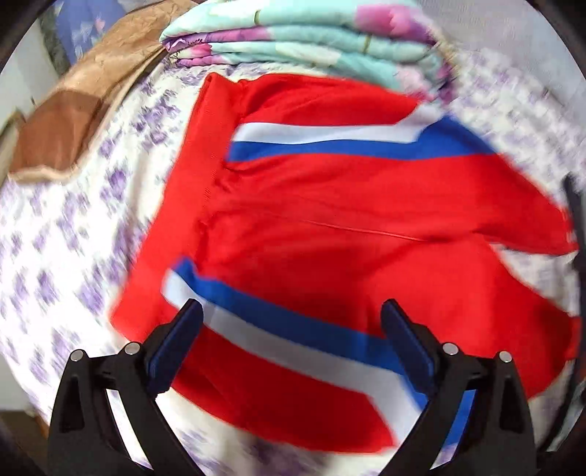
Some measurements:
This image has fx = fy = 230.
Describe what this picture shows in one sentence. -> An open black gripper is positioned over a red garment with blue and white stripes, spread on a white floral sheet with a folded mint-coloured cloth behind it.
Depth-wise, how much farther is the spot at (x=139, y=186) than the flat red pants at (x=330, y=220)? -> 2.7 centimeters.
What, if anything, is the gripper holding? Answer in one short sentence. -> The gripper's fingers are open and holding nothing.
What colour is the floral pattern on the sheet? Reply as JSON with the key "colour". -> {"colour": "purple"}
